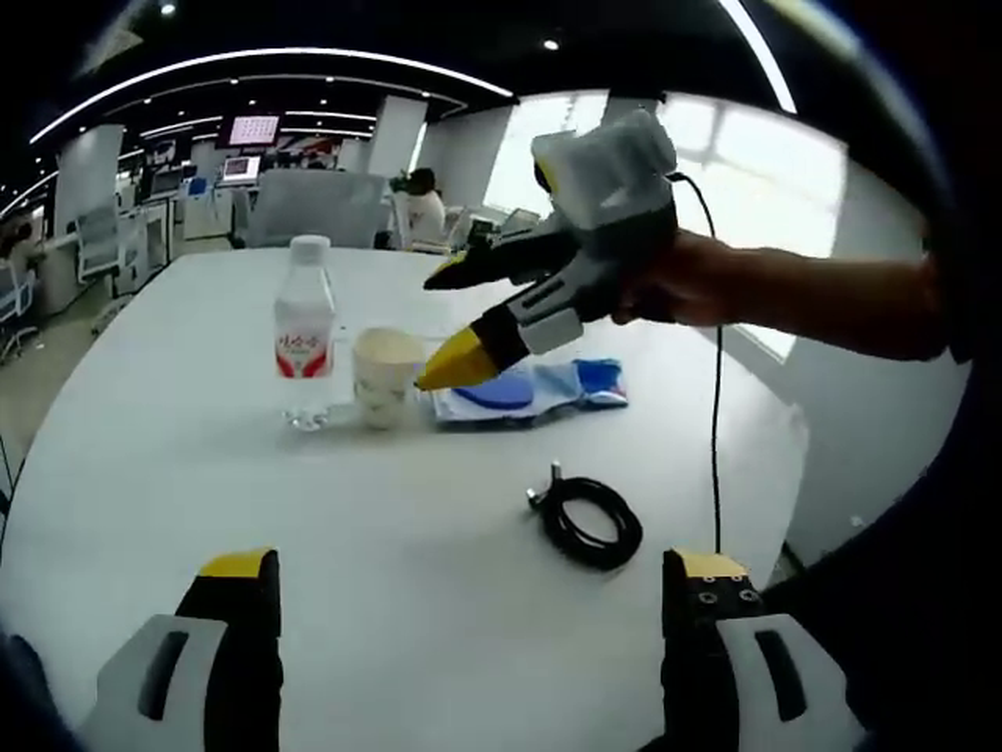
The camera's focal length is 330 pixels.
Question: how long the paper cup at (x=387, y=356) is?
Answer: 9.9 centimetres.

